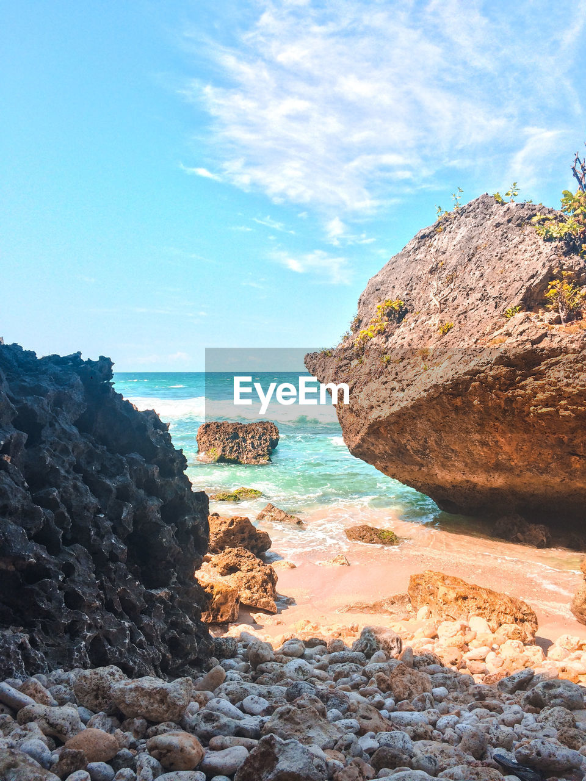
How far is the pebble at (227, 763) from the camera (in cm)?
253.1
